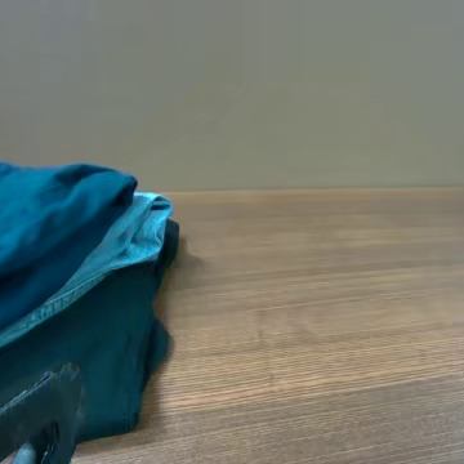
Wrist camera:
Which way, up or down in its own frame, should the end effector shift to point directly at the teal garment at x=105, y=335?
Move the gripper down.

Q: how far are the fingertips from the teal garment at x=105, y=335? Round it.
The gap is 0.25 meters.

